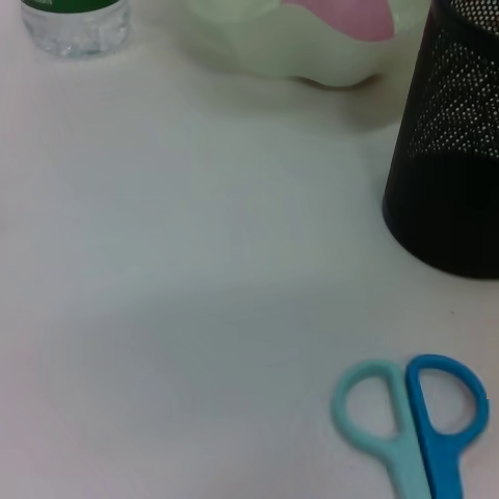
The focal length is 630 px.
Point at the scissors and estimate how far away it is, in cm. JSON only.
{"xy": [419, 457], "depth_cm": 20.8}
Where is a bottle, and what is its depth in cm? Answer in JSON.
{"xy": [71, 28], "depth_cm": 34.4}
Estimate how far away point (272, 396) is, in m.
0.222
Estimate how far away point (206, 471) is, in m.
0.202
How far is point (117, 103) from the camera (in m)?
0.334
